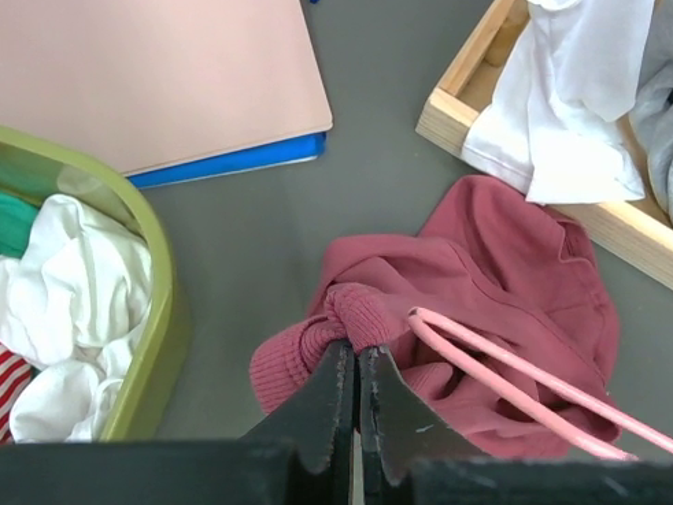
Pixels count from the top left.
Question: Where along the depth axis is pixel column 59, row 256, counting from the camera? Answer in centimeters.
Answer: Around 29.4 cm.

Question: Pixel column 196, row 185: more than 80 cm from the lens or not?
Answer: No

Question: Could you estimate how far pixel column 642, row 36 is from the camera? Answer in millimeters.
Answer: Around 296 mm.

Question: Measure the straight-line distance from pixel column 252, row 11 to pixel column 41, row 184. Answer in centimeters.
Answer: About 24.2 cm.

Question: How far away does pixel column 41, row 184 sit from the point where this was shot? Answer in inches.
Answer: I'd estimate 13.0 in.

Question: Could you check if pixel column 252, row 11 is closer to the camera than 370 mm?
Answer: No

